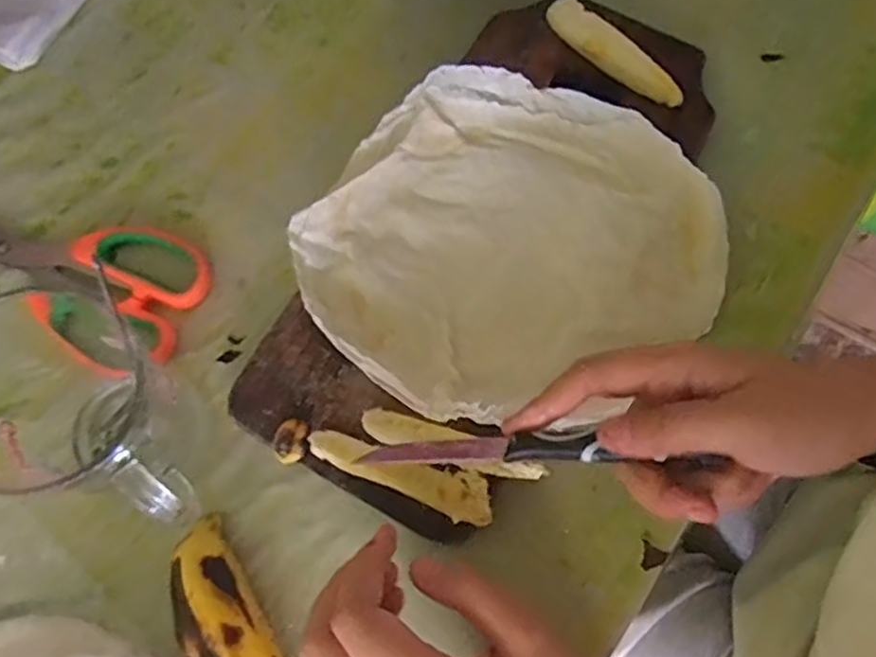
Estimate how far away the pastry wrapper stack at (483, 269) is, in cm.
35.7
